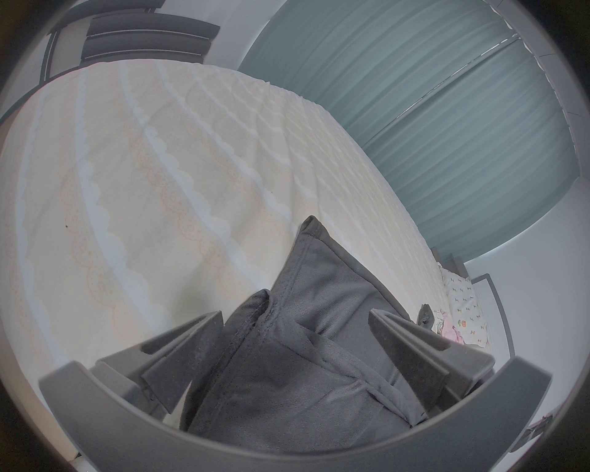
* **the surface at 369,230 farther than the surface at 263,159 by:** 4.8 in
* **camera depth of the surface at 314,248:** 7.0 in
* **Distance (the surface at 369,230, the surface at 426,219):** 58.2 in
